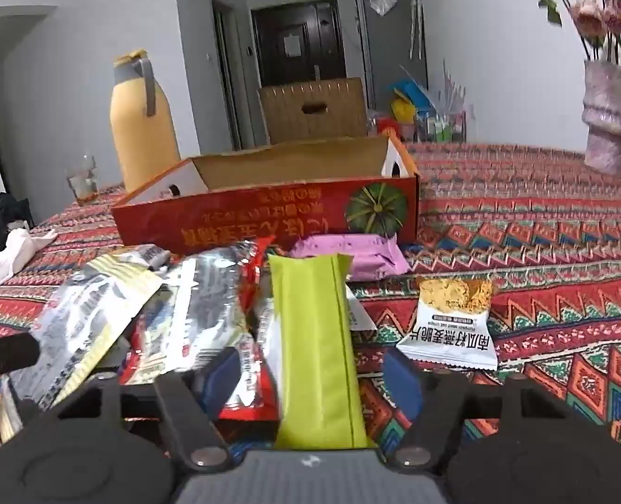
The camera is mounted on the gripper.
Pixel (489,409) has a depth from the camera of 7.4 cm.
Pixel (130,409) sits 7.3 cm from the camera.
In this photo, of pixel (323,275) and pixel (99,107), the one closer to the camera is pixel (323,275).
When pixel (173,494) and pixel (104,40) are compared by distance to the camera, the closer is pixel (173,494).
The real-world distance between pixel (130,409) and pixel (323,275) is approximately 10.9 cm.
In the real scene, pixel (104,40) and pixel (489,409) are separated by 358.7 cm, point to point.
